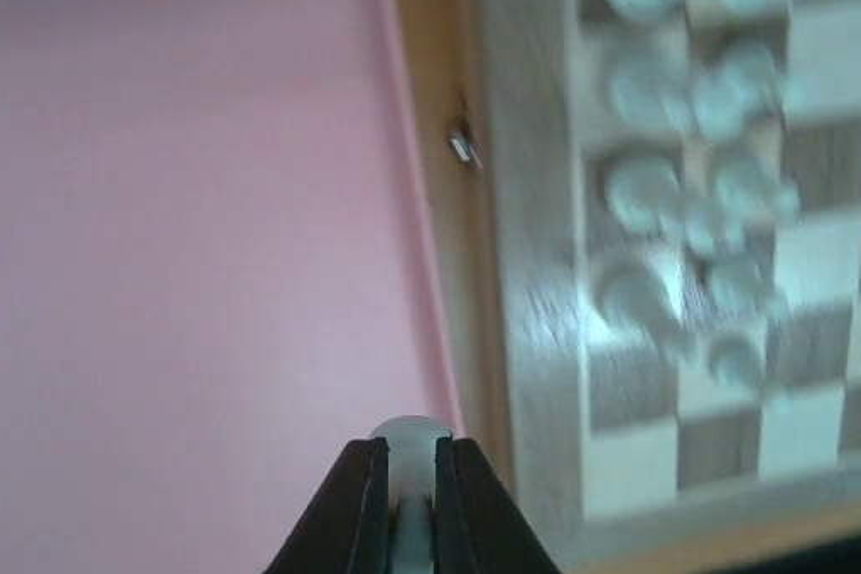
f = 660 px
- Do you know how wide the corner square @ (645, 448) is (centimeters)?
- ~3.2 centimeters
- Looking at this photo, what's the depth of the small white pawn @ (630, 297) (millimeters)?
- ~193 millimeters
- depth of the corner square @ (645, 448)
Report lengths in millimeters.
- ~211 millimeters
